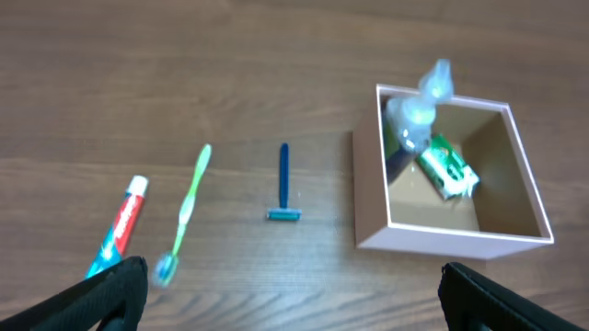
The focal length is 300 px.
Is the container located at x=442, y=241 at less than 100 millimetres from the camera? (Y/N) N
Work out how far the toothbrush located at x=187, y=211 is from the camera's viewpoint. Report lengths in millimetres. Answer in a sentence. The camera is separated from the toothbrush located at x=187, y=211 by 375 millimetres.
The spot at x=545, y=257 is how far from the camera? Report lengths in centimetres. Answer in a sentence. The spot at x=545, y=257 sits 41.7 centimetres from the camera.
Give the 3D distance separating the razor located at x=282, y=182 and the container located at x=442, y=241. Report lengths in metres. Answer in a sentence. Going straight from the razor located at x=282, y=182 to the container located at x=442, y=241 covers 0.207 metres.
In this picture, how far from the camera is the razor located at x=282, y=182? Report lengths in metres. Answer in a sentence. Relative to the camera, the razor located at x=282, y=182 sits at a depth of 0.411 metres.
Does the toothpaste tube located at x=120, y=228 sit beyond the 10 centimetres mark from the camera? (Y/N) Y
